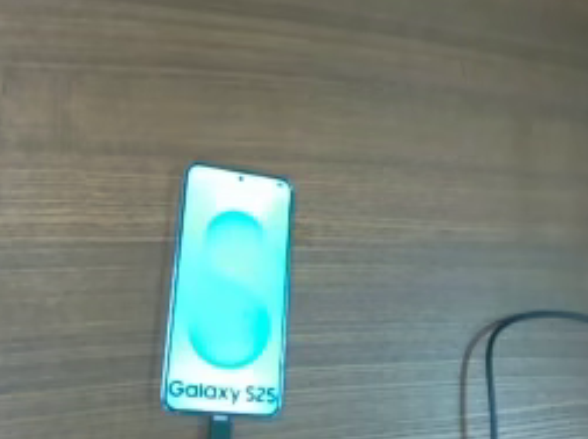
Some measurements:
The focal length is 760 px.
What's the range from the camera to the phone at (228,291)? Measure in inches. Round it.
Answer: 17 inches
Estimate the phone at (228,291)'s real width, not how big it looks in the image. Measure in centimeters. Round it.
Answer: 7 centimeters
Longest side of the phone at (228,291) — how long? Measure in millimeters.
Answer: 141 millimeters
